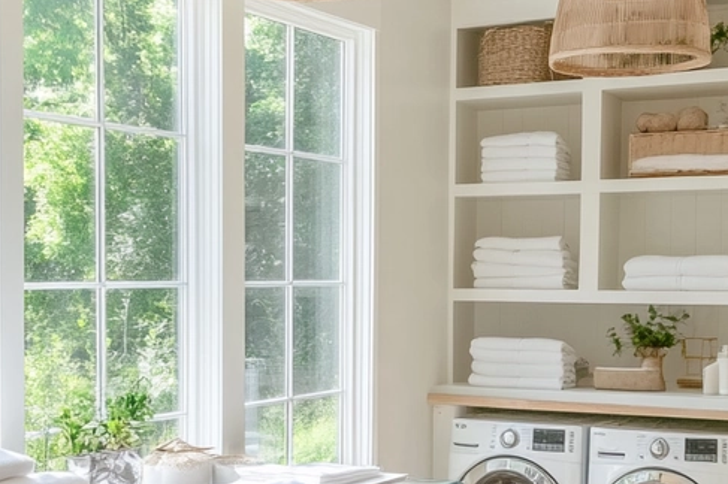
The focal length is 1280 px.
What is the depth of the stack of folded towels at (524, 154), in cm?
503.5
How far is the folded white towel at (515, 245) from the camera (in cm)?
504.7
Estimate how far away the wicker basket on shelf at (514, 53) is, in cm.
505.1
